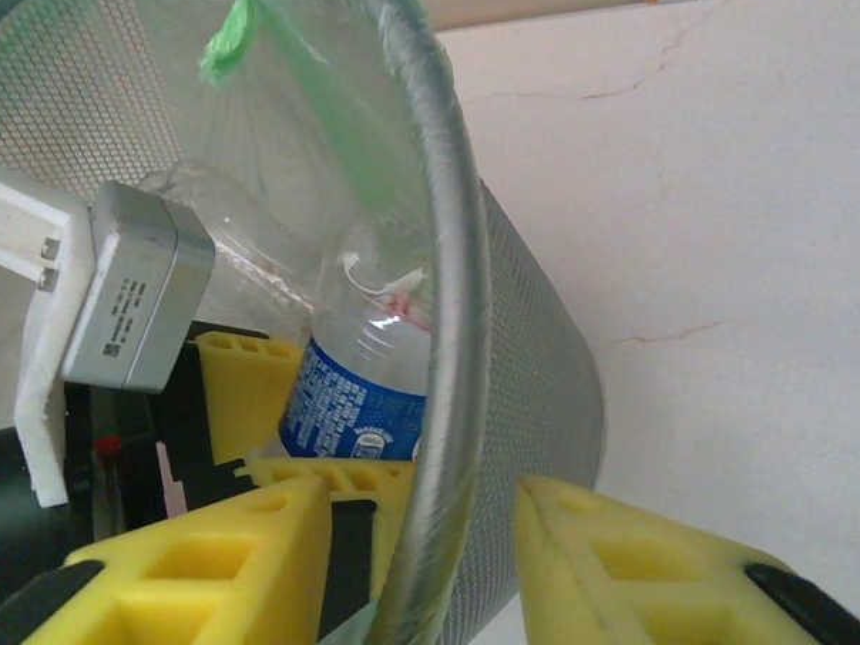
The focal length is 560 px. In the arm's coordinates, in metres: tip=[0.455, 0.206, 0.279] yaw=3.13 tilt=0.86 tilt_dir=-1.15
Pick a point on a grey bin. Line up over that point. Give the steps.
Grey bin: pixel (73, 103)
Going straight down, the gripper lands at: (620, 482)
Offset right in the image ≈ -0.149 m
Offset up in the image ≈ 0.134 m
Image right, in the arm's axes = (cos(yaw), sin(yaw)) = (cos(3.13), sin(3.13)) = (-1.000, 0.012)
Image up, in the arm's axes = (-sin(yaw), cos(yaw)) = (-0.012, -1.000)
Move = offset right · image right + offset up · image up = -0.149 · (-1.000, 0.012) + 0.134 · (-0.012, -1.000) = (0.147, -0.136) m
Target = tip + move = (0.455, 0.206) + (0.147, -0.136) = (0.602, 0.070) m
Distance to move = √(0.147² + (-0.136)²) = 0.200 m
Lined up already (within 0.02 m)? 0.200 ≥ 0.02, so no
